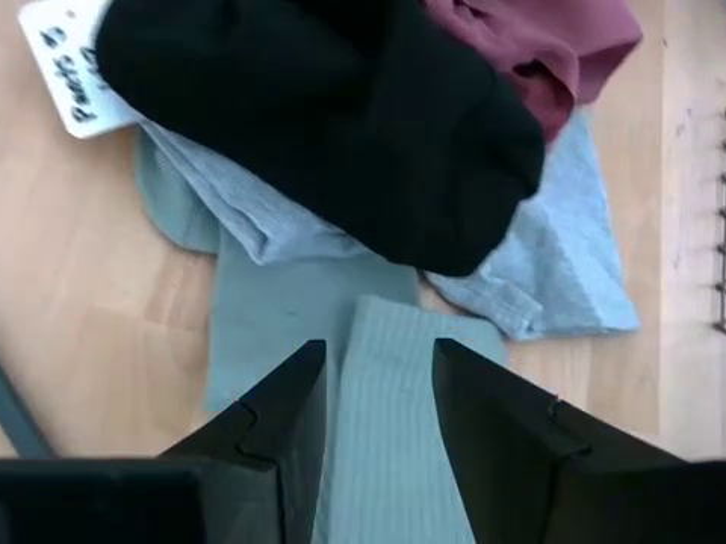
If the camera pans steadily, which direction, right or left, makes the maroon cloth at pixel (x=558, y=43) drop out of view soonest?
a. right b. left
Answer: b
A vertical line starts at the photo's centre and slides sideways. To reach a side edge without ever crossing the white paper tag at pixel (x=58, y=23), which way should it slide, right or left?
a. right b. left
Answer: a
